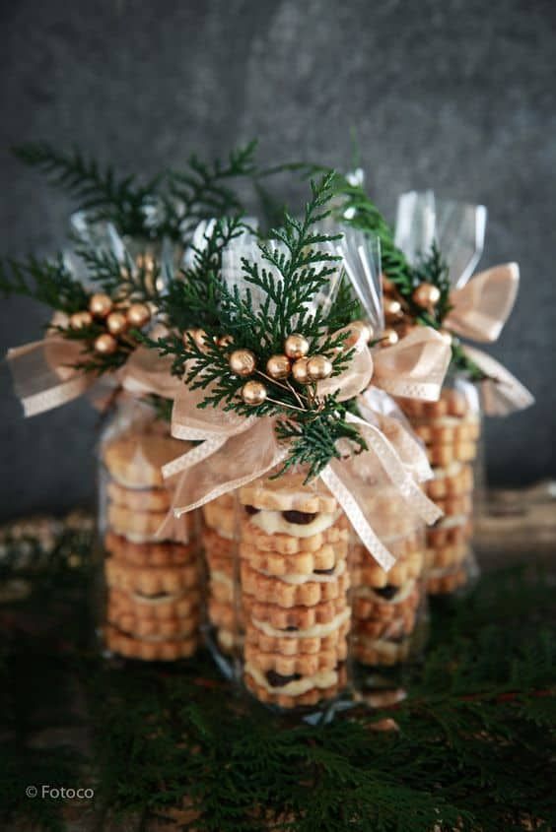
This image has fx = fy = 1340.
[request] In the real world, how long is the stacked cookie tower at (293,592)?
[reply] Probably 0.084 metres.
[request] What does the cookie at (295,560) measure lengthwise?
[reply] It comes to about 0.037 metres.
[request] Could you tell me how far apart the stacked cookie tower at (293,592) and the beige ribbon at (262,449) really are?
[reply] That's roughly 0.053 metres.
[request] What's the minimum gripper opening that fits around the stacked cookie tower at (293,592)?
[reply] About 0.038 metres across.
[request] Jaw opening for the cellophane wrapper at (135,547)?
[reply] 0.040 metres or so.
